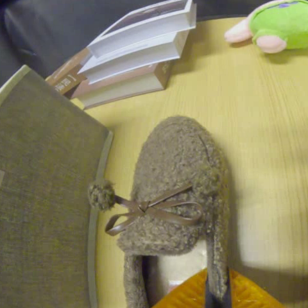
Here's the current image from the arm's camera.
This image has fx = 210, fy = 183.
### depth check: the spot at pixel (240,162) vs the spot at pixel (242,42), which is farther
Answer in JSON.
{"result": "spot at pixel (242,42)"}

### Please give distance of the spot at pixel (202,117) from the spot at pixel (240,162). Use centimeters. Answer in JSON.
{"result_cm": 9.1}

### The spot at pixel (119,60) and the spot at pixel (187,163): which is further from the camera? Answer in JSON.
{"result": "spot at pixel (119,60)"}

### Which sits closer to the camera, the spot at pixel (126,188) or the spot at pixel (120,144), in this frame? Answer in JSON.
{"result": "spot at pixel (126,188)"}

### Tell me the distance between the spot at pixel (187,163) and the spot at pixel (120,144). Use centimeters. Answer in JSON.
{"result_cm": 15.9}

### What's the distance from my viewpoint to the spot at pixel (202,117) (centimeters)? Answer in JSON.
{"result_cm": 26.2}

